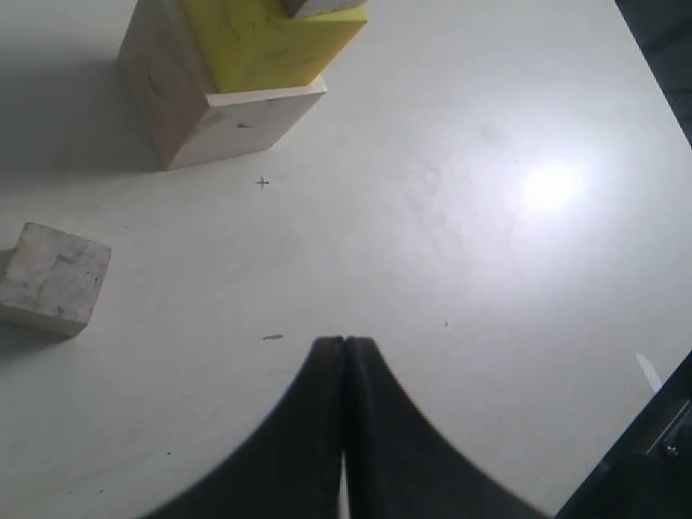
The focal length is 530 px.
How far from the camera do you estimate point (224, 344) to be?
0.31 metres

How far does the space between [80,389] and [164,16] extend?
0.633 feet

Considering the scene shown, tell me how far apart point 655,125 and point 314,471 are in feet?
2.72

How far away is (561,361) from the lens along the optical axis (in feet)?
1.56

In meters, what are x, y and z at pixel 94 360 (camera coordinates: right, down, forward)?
(-0.128, 0.064, 0.275)

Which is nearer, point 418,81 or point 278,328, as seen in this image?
point 278,328

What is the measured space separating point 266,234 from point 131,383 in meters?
0.12

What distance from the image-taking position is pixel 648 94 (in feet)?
2.52

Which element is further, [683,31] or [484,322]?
[683,31]

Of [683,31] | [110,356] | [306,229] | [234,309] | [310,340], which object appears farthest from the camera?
[683,31]

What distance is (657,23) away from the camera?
1755 mm

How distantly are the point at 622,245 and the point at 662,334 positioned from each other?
0.10 metres

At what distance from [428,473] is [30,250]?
0.23 m

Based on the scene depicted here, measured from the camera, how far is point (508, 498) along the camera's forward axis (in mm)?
63

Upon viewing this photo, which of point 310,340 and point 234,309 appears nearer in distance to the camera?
point 234,309

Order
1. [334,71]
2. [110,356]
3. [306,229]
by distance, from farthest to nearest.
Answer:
[334,71], [306,229], [110,356]

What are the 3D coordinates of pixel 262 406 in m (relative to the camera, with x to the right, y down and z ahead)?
(-0.048, 0.101, 0.315)

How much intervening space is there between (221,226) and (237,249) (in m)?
0.02

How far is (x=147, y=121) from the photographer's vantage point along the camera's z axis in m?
0.33

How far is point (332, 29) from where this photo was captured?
0.26 meters

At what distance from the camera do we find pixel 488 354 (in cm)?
43.0

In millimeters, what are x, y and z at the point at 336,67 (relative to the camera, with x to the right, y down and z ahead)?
(-6, -139, 441)

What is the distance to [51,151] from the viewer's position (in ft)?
0.97
